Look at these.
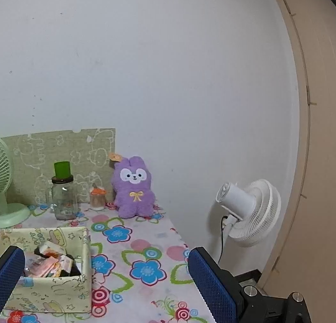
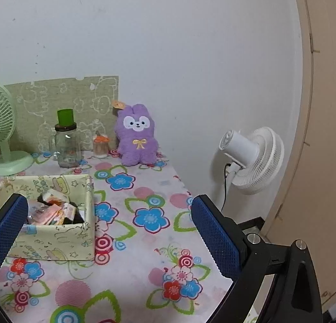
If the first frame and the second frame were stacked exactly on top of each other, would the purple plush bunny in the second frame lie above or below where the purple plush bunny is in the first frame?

Above.

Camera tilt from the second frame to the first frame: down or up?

Up.

